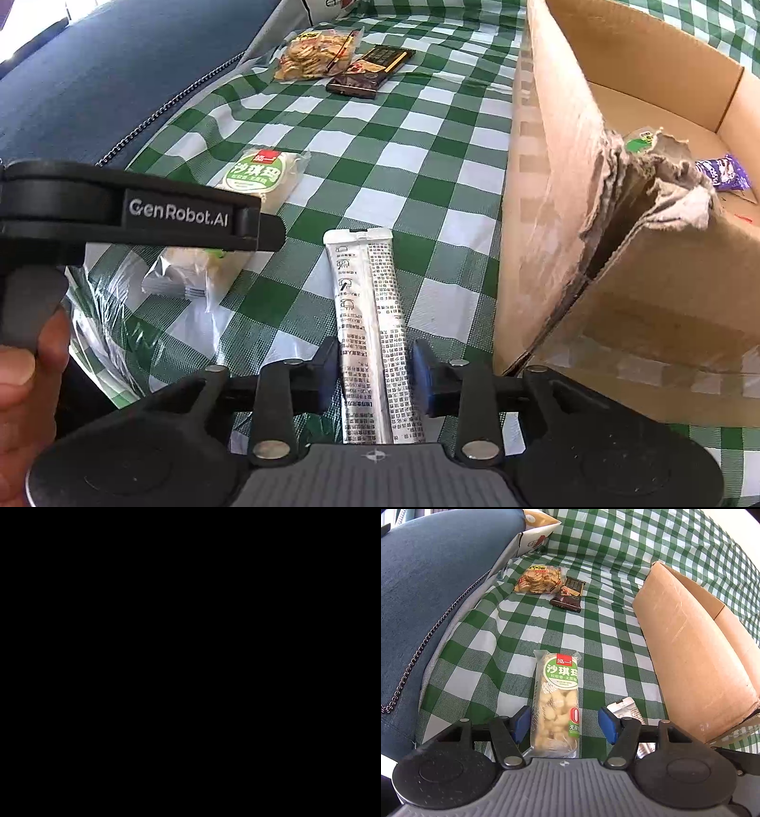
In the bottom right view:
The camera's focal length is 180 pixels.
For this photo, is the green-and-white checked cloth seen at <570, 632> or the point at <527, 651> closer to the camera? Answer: point at <527, 651>
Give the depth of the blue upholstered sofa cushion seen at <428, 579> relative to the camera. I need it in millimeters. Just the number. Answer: 128
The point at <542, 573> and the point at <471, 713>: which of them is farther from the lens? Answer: point at <542, 573>
